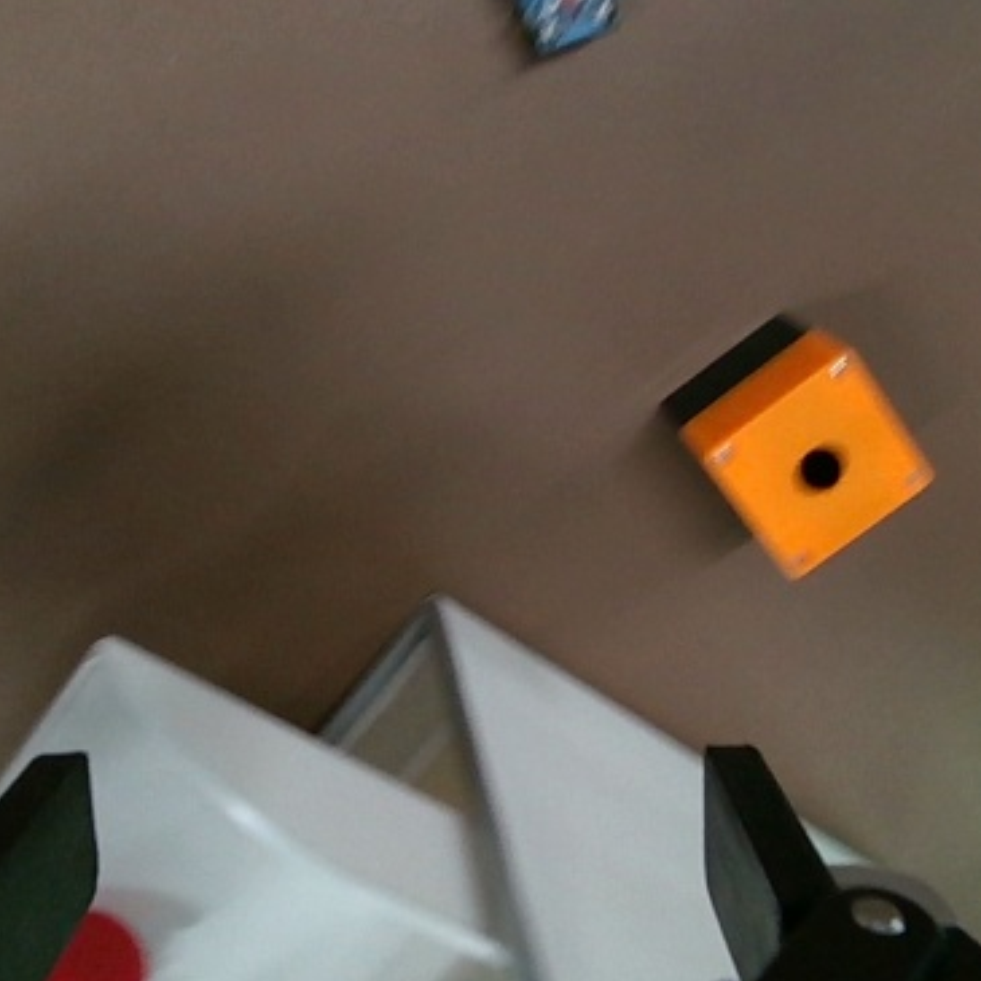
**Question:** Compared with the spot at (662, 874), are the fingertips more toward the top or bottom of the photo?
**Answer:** The fingertips are nearer the top of the photo than the spot at (662, 874).

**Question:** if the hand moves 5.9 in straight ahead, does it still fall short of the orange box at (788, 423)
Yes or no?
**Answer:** yes

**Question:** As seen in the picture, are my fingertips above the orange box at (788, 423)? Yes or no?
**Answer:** No.

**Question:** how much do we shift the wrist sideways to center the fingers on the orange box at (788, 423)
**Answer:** I'd say 5.7 in right.

